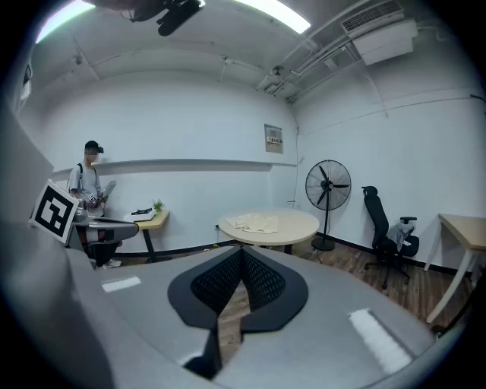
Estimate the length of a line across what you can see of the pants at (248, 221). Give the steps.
True span ~ 48.5 cm
Edges: (225, 220), (278, 224)
Span in pixels = sqrt((278 - 225)**2 + (224 - 220)**2) = 53 px
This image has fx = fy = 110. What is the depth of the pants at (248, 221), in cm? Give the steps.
Distance = focal length * true span / span in pixels = 110 * 48.5 / 53 = 100.7 cm
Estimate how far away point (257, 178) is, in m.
2.012
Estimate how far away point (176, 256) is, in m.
1.421
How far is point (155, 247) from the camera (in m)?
1.341
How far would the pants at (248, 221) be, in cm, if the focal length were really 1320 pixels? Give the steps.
Distance = focal length * true span / span in pixels = 1320 * 48.5 / 53 = 1207.9 cm
